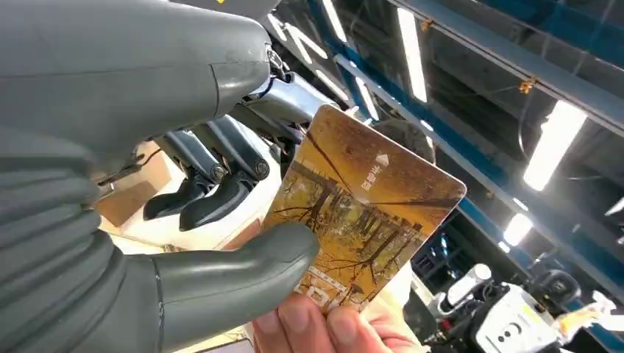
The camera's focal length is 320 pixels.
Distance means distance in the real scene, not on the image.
- Can you measure pixel [513, 320] to pixel [455, 329]?
- Approximately 0.29m.
- Tell me the distance from the viewpoint to pixel [455, 329].
- About 1.65m.
- Give me the range from the camera to pixel [513, 320].
- Somewhere near 1.50m.
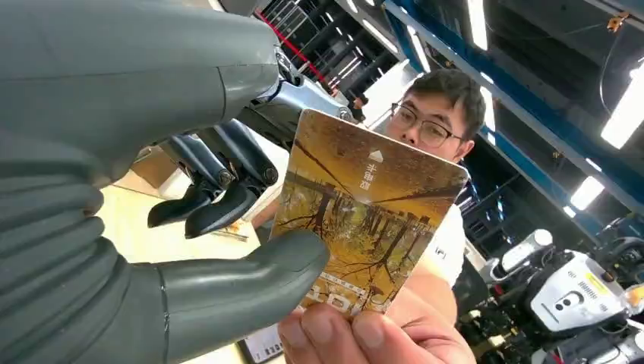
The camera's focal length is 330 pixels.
- Can you measure pixel [152, 151] to pixel [540, 311]?
- Approximately 1.72m.
- Tell me the distance from the viewpoint to pixel [550, 316].
- About 1.46m.
- Give me the range from the camera to pixel [540, 311].
- Somewhere near 1.48m.
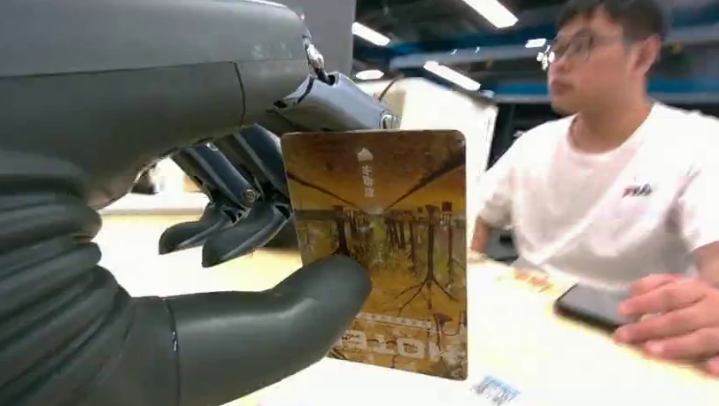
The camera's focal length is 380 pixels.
- Can you measure pixel [632, 156] to pixel [626, 121]?
- Approximately 0.05m.
- Tell me the distance from the viewpoint to pixel [626, 121].
- About 0.56m.
- Give me the range from the camera to pixel [632, 156].
- Somewhere near 0.56m.
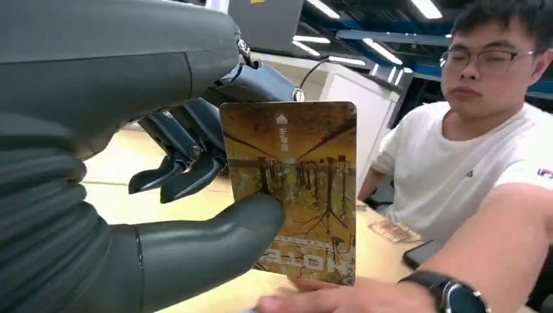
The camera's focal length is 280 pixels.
- Tell me the distance from the viewpoint to pixel [316, 72].
- About 0.52m.
